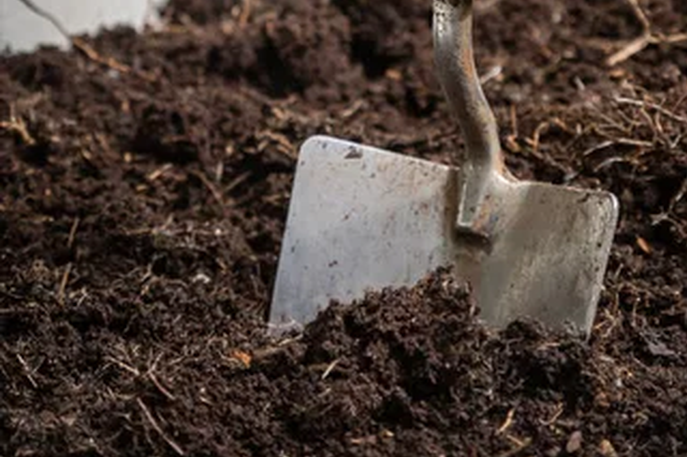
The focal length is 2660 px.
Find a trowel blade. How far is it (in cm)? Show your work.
Pixel: (424, 237)
Opposite edges: (286, 224), (604, 258)
Size in the image = √((604 − 286)² + (258 − 224)²) = 320 px
Real size ≈ 8.1 cm
Depth = focal length × real size / size in the image = 2660 × 8.1 / 320 = 67.3 cm
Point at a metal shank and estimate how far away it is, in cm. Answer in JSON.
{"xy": [469, 114], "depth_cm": 66.5}
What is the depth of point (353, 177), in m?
0.686
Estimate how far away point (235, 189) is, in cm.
72.1
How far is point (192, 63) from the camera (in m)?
0.777
